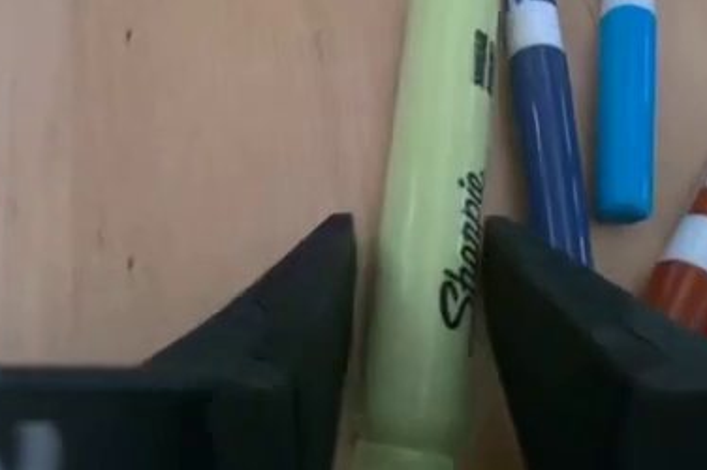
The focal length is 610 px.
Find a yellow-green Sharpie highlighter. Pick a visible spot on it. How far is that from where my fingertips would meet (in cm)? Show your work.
Where the fingertips would meet: pixel (423, 259), depth ~ 10.9 cm
Yellow-green Sharpie highlighter: pixel (431, 226), depth ~ 9.4 cm
Forward = object depth - fingertip depth = 9.4 - 10.9 = -1.5 cm
Right of the fingertips ~ 0.0 cm
Down from the fingertips ~ -0.8 cm
Distance = sqrt(forward**2 + right**2 + down**2) = sqrt((-1.5)**2 + 0.0**2 + (-0.8)**2) = 1.7 cm
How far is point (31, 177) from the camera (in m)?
0.102
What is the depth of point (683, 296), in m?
0.099
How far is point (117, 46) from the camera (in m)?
0.115
